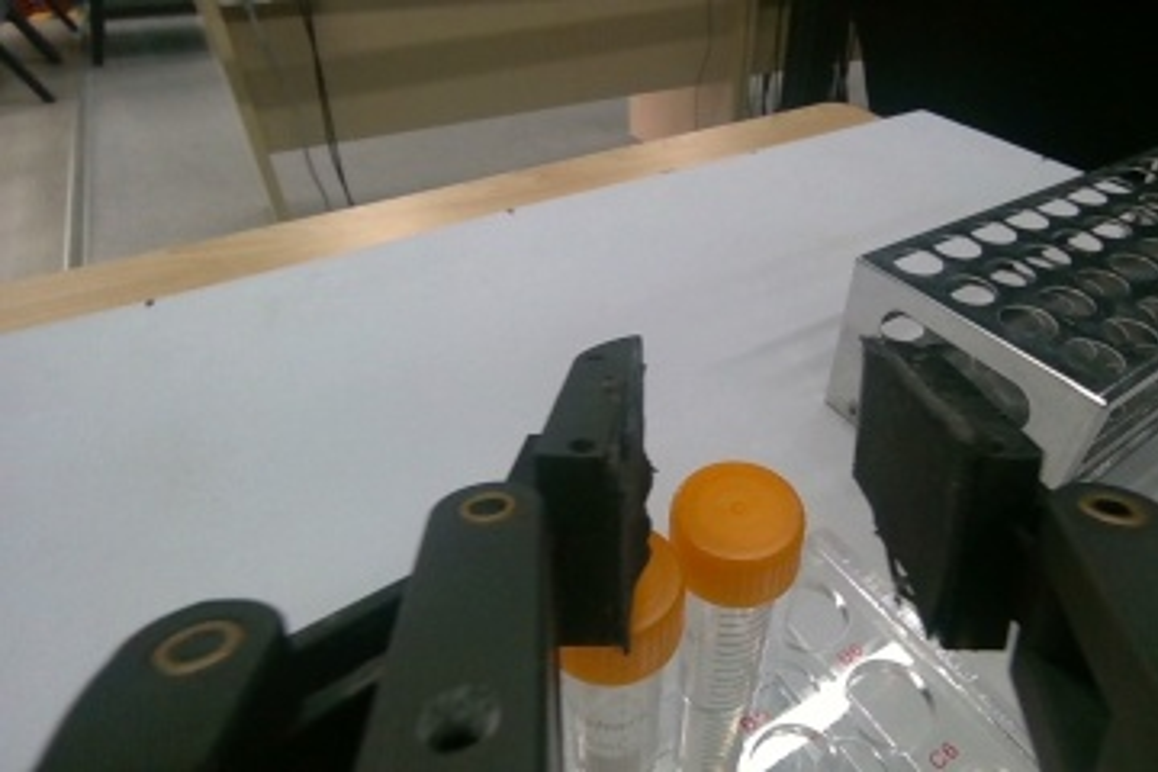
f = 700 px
> Scanning this photo from top to bottom, which of the orange cap at column 735, row 506 or the orange-capped tube at column 612, row 680 do you reach last?
the orange-capped tube
> In a horizontally flipped, selfie-style version of this photo, is the perforated metal rack at column 1050, row 284 on the right or left?
left
> If y grows downward from the top of the photo, does the orange cap at column 735, row 506 have a smaller y than the orange-capped tube at column 612, row 680?
yes
